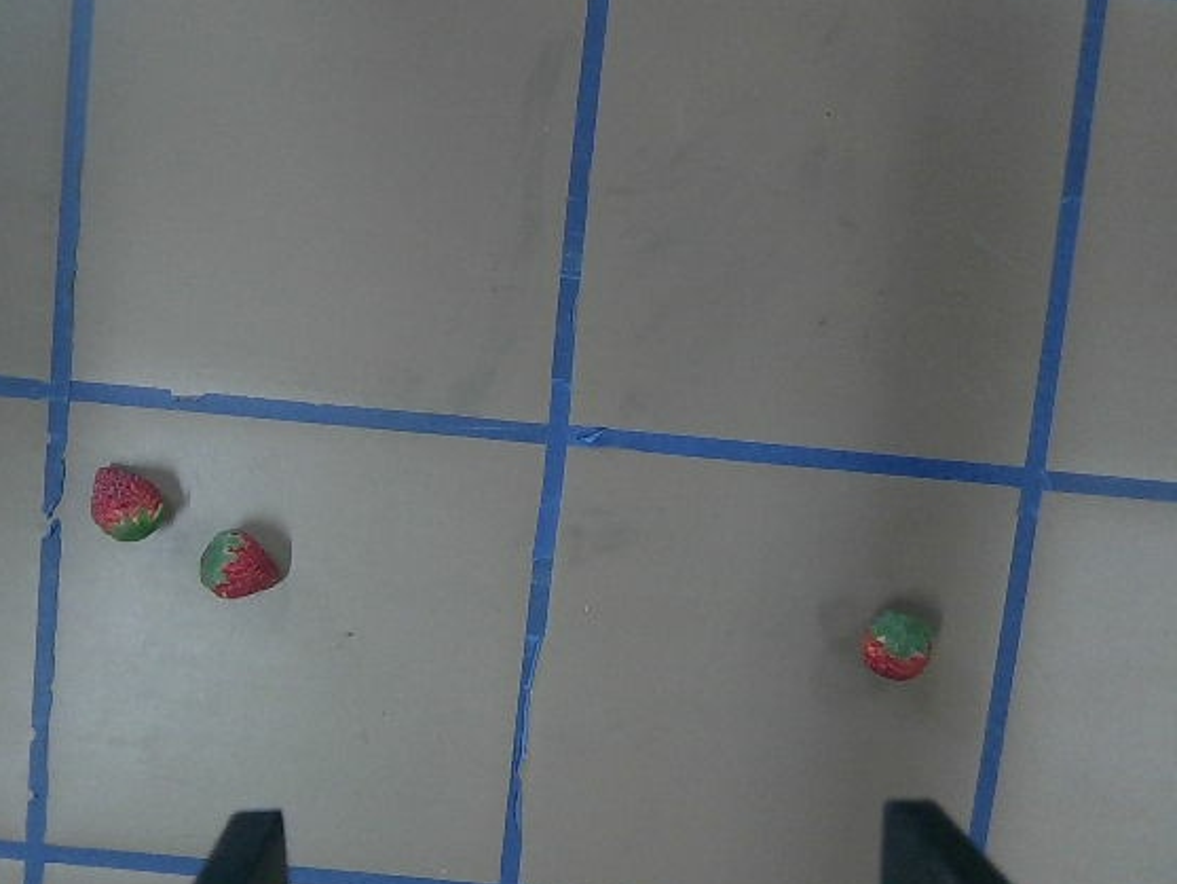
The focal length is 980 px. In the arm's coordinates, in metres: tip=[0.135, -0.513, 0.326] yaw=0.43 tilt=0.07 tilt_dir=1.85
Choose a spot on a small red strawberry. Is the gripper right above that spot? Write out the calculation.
Small red strawberry: at (897, 643)
Where the gripper would land: (528, 570)
Offset right in the picture: about 0.178 m
Offset up in the picture: about -0.037 m
Picture right, in the arm's axes = (cos(yaw), sin(yaw)) = (cos(0.43), sin(0.43)) = (0.909, 0.417)
Picture up, in the arm's axes = (-sin(yaw), cos(yaw)) = (-0.417, 0.909)
Move = offset right * picture right + offset up * picture up = 0.178 * (0.909, 0.417) + (-0.037) * (-0.417, 0.909) = (0.177, 0.041) m
Goal = tip + move = (0.135, -0.513) + (0.177, 0.041) = (0.312, -0.472) m
Distance to move = sqrt(0.177^2 + 0.041^2) = 0.182 m
Lined up (within 0.02 m)? 0.182 >= 0.02, so no
